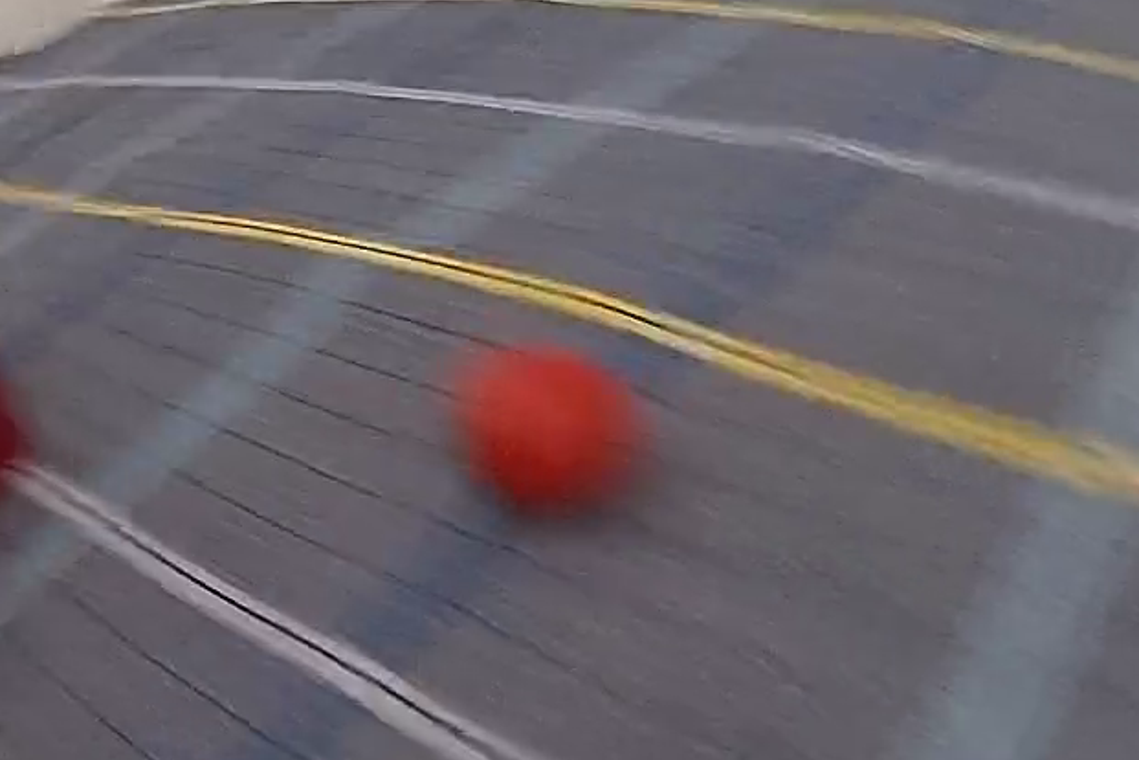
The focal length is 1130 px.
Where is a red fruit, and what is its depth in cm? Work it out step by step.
Position in the image: (551, 424)
Edge pixels: (461, 428), (641, 428)
Span in pixels = 641 - 461 = 180 px
Real span ~ 3.6 cm
Distance from the camera = focal length * real span / span in pixels = 1130 * 3.6 / 180 = 22.6 cm
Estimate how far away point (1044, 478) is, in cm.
21.6
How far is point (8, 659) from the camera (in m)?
0.21
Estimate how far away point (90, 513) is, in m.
0.24
